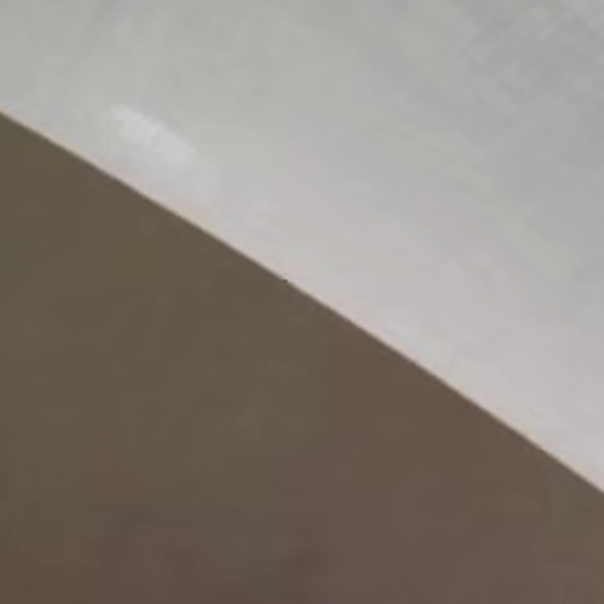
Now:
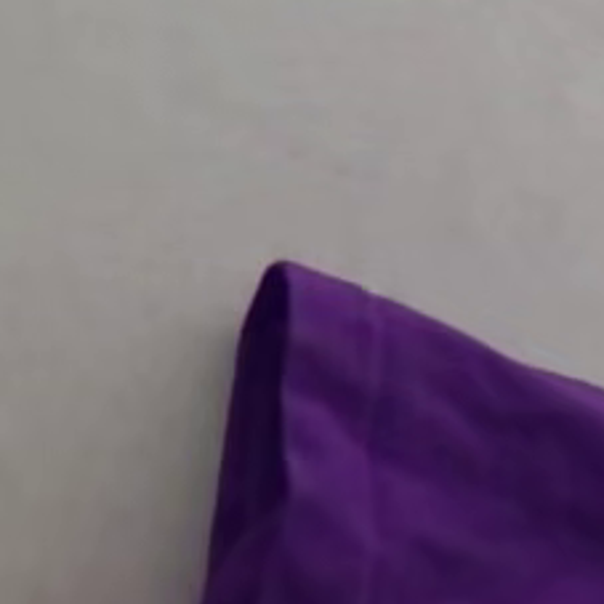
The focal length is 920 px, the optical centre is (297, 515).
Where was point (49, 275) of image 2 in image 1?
out of view
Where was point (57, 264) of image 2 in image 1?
out of view
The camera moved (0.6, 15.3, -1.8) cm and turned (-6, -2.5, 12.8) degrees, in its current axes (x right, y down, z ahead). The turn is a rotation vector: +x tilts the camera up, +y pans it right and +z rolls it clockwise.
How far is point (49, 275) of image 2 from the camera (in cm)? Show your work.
Match in image 1: out of view, so can't triangulate
Estimated depth ≈ 18.3 cm
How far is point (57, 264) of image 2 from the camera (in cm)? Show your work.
Match in image 1: out of view, so can't triangulate
Estimated depth ≈ 18.4 cm
